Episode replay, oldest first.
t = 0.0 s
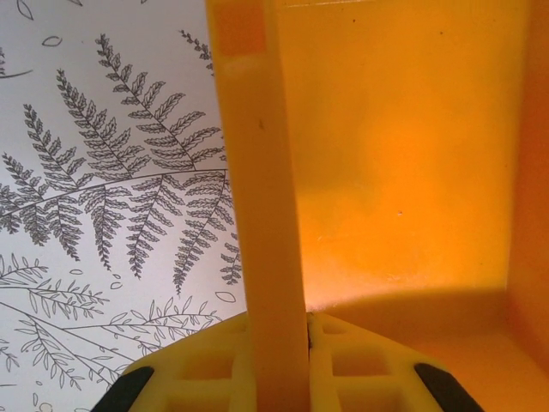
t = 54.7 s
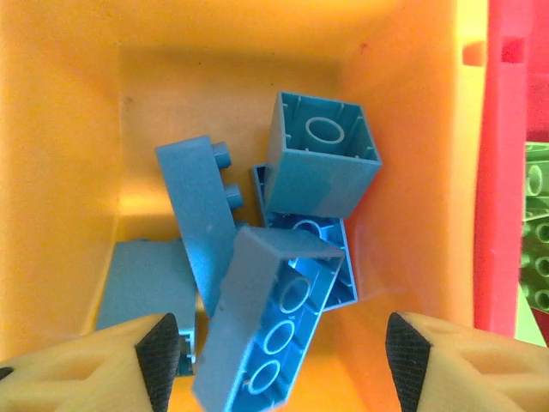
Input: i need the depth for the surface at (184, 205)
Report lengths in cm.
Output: 11.8 centimetres
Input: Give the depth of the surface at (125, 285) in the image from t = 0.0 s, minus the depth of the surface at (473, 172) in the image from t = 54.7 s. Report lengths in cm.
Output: 5.4 centimetres
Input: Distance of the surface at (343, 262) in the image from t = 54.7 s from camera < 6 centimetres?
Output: No
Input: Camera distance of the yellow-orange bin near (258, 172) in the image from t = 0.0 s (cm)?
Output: 5.6 centimetres
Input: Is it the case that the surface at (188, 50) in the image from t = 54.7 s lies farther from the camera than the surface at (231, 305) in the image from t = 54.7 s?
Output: Yes
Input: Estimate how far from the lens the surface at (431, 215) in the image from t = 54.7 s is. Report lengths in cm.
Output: 9.5 centimetres
